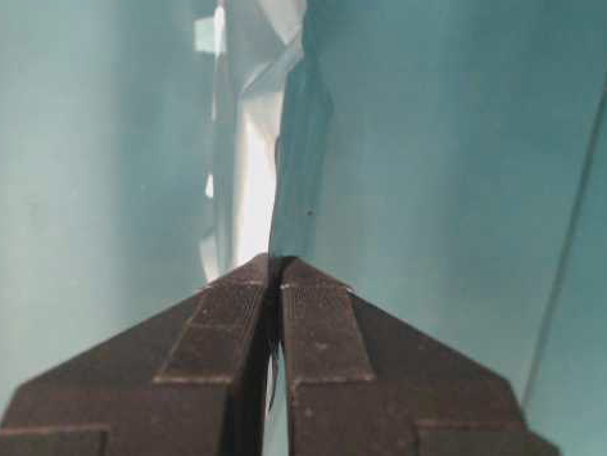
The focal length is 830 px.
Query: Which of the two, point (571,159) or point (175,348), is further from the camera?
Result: Point (571,159)
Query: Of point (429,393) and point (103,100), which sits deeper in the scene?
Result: Point (103,100)
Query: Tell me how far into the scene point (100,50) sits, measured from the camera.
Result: 296 millimetres
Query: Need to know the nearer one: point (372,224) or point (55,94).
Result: Point (55,94)
